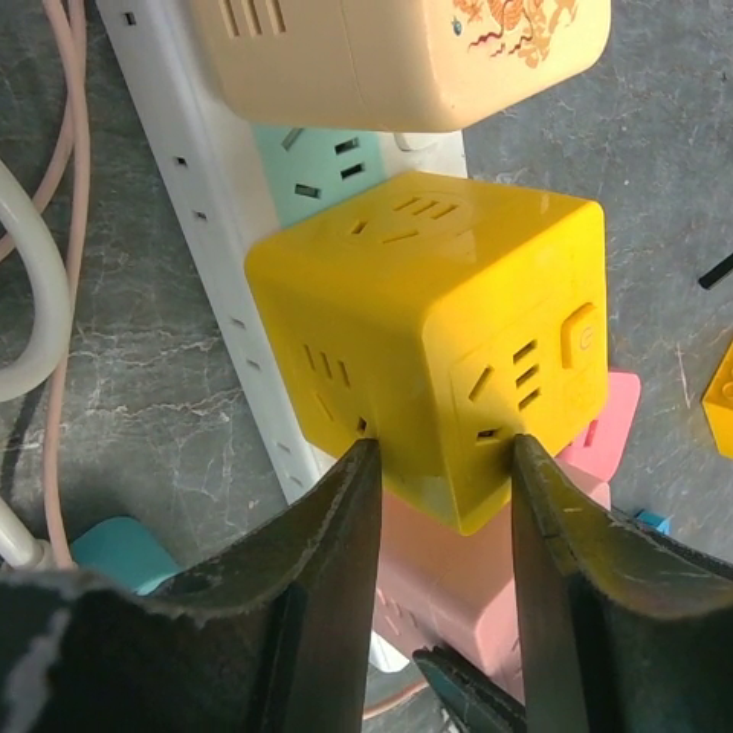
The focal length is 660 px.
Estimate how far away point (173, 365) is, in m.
0.178
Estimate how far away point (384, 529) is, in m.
0.182
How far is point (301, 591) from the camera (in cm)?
6.9
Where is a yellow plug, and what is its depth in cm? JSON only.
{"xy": [428, 289], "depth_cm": 11.9}
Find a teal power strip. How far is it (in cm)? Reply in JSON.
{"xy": [324, 167], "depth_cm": 15.8}
